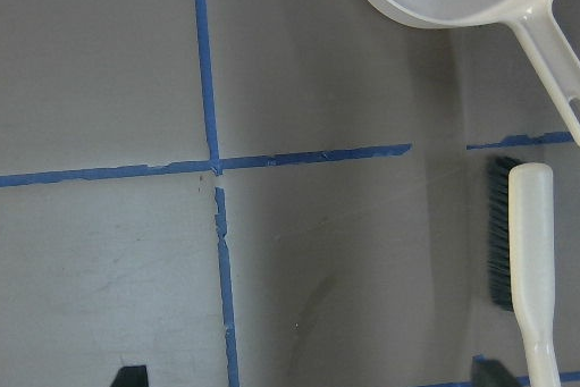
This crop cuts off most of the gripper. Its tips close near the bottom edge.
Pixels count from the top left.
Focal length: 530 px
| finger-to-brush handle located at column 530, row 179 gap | 370 mm |
